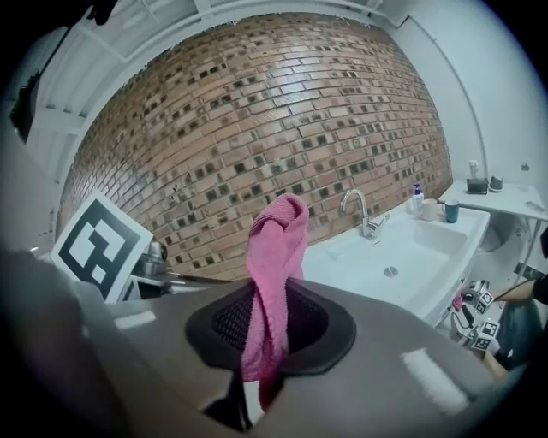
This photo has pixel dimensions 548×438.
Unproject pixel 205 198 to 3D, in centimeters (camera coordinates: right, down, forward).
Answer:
(-31.9, -8.5, 55.3)

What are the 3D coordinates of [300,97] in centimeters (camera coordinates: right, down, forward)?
(11.8, -56.2, 48.1)

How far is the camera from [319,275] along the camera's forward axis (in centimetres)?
48.4

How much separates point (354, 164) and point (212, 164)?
0.669 meters

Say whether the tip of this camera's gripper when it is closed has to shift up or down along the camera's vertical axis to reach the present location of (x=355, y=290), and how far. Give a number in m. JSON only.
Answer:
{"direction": "down", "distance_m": 0.207}

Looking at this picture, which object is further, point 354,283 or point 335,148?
point 335,148

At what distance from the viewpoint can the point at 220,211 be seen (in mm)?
570

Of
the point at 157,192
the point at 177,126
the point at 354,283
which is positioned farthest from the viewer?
the point at 157,192

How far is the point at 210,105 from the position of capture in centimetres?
46.3

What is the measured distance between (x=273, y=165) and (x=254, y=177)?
98 millimetres

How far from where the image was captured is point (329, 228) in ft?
2.010

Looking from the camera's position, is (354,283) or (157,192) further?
(157,192)

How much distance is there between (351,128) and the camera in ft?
1.705

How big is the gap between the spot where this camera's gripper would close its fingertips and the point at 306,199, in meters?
0.513

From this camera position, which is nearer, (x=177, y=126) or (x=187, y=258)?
(x=177, y=126)

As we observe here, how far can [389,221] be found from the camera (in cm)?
56.4

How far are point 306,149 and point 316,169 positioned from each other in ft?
0.335

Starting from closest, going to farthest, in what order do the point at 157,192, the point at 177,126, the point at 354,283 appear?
the point at 354,283, the point at 177,126, the point at 157,192

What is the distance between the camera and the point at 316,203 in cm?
58.6

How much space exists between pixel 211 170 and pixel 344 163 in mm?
620

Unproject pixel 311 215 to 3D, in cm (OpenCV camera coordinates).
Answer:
(17.0, -0.6, 59.5)

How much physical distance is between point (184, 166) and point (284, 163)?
1.545 ft

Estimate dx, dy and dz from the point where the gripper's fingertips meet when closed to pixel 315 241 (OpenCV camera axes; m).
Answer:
(0.208, 0.073, 0.515)

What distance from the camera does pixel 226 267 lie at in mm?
628

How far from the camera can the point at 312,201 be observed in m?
0.584

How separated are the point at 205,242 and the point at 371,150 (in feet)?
3.214

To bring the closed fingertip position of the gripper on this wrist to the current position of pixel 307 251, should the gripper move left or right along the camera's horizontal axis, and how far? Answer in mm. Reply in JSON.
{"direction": "right", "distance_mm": 166}
